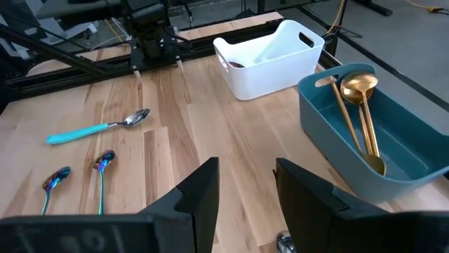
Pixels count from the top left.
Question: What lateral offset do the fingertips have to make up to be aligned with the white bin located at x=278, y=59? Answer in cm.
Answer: right 8 cm

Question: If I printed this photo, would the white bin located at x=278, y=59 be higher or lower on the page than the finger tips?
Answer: higher

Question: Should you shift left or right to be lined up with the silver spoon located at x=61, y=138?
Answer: left

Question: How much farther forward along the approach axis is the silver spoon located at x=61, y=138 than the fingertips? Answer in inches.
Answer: 11 in

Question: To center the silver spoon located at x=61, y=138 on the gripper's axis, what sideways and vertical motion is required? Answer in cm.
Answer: left 32 cm and down 11 cm

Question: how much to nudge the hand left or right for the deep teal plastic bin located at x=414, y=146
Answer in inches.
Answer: right 10 in

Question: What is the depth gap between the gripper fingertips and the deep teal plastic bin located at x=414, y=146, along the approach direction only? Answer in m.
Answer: 0.20 m

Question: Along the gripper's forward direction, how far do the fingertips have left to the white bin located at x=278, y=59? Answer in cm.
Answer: 33 cm

